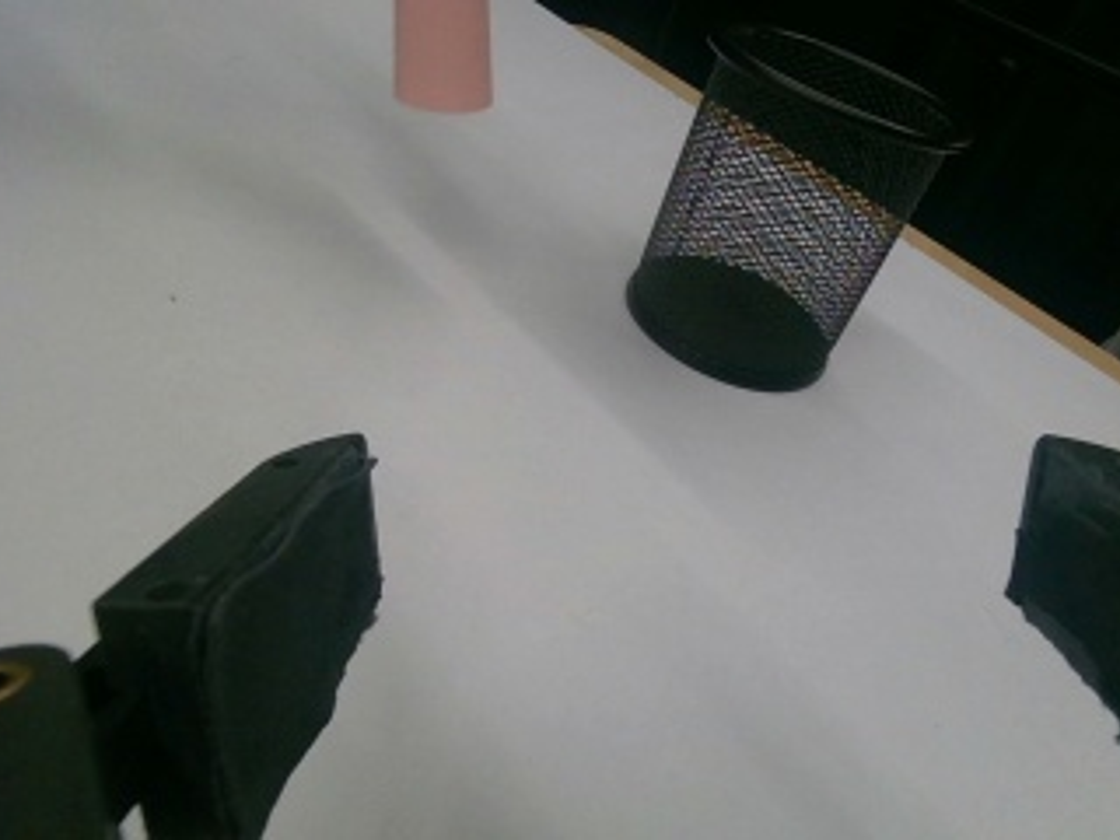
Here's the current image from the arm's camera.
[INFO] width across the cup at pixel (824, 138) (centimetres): 8
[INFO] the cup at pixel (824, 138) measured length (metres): 0.13
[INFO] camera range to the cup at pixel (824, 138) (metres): 0.22
